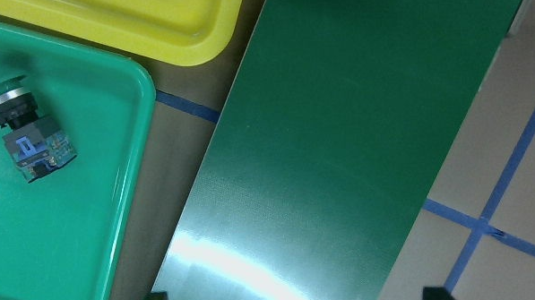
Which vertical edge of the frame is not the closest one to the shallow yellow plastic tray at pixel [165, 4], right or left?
Right.
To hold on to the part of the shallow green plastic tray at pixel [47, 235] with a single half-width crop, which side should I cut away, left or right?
Right.
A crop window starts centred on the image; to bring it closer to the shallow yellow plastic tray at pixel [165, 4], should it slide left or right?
Left.
